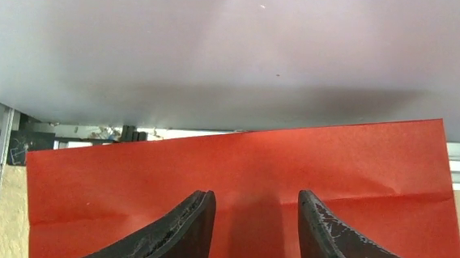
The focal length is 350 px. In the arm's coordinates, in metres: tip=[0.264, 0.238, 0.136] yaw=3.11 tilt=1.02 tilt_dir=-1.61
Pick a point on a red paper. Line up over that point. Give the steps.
Red paper: at (373, 167)
Spot straight below the gripper: (256, 197)
Gap right in the picture ≈ 0.057 m
Gap up in the picture ≈ 0.015 m
Picture right, in the arm's axes = (cos(yaw), sin(yaw)) = (cos(3.11), sin(3.11)) = (-1.000, 0.032)
Picture up, in the arm's axes = (-sin(yaw), cos(yaw)) = (-0.032, -1.000)
Move = gap right × picture right + gap up × picture up = 0.057 × (-1.000, 0.032) + 0.015 × (-0.032, -1.000) = (-0.057, -0.013) m
New position = tip + move = (0.264, 0.238) + (-0.057, -0.013) = (0.207, 0.225) m
Length of the move = √((-0.057)² + (-0.013)²) = 0.058 m
Already lined up (within 0.02 m)? 0.058 ≥ 0.02, so no
